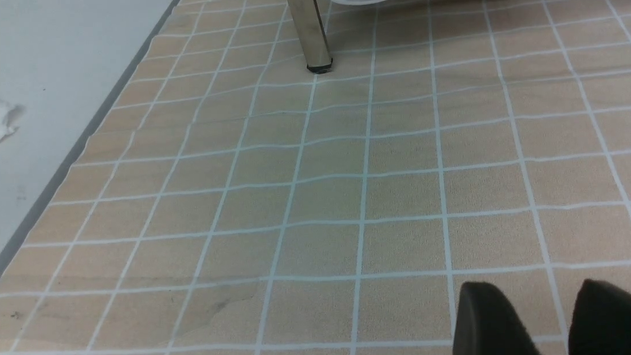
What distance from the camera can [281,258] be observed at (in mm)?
296

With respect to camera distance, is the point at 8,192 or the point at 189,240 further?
the point at 8,192

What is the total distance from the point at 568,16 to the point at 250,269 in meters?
0.32

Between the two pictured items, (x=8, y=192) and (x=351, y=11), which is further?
(x=351, y=11)

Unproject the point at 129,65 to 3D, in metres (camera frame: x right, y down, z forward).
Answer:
(-0.185, -0.112, 0.528)

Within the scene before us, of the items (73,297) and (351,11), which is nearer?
(73,297)

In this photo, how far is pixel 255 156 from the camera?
1.221 ft

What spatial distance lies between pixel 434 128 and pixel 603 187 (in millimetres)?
111

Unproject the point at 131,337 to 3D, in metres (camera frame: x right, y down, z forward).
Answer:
(-0.099, 0.086, 0.281)

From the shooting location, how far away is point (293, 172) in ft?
1.15

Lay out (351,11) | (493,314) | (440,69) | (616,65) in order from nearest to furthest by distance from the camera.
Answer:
(493,314) < (616,65) < (440,69) < (351,11)

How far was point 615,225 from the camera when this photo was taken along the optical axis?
0.26m

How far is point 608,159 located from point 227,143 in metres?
0.26

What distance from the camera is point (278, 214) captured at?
12.74 inches

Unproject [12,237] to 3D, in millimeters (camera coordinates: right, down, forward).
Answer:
(-213, 43, 372)

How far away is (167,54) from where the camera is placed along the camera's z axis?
1.724ft

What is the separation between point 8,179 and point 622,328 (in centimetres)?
45.5

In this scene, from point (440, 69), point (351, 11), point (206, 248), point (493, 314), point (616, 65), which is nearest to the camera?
point (493, 314)

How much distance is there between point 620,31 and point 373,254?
266 mm

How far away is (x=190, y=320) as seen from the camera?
28.0 cm

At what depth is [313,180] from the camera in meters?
0.34

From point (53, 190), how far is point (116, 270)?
0.12 m

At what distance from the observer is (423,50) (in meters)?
0.42
